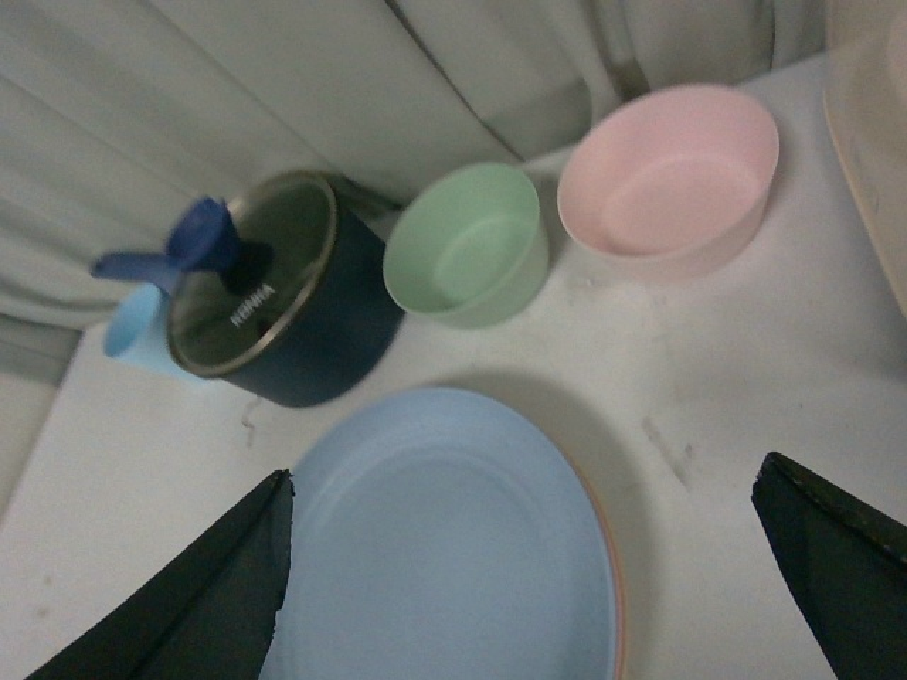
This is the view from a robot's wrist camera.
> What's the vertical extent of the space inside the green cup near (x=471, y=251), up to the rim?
4 centimetres
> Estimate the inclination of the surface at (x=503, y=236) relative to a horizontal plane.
6 deg
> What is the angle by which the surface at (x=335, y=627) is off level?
5 deg
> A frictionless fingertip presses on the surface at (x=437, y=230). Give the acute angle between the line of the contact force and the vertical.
69 deg
